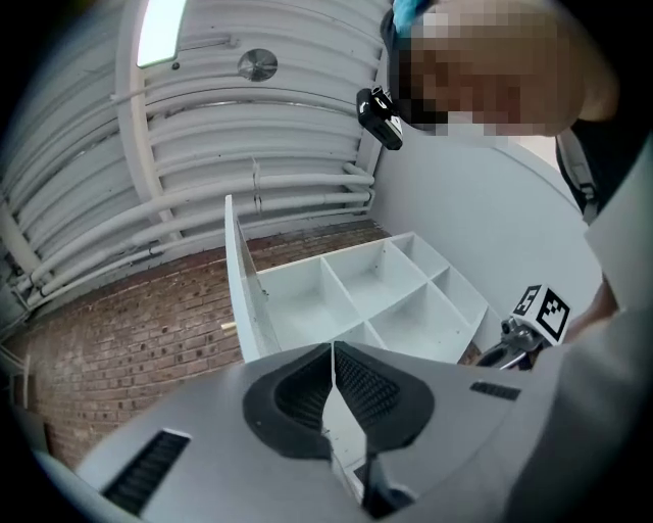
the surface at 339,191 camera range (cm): 155.3
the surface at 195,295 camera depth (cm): 71.2
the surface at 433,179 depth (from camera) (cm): 95.6
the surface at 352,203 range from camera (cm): 146.3
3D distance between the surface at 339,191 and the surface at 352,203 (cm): 23.0
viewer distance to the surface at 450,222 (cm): 94.2
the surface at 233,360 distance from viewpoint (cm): 55.1
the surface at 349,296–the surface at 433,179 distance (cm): 113.1
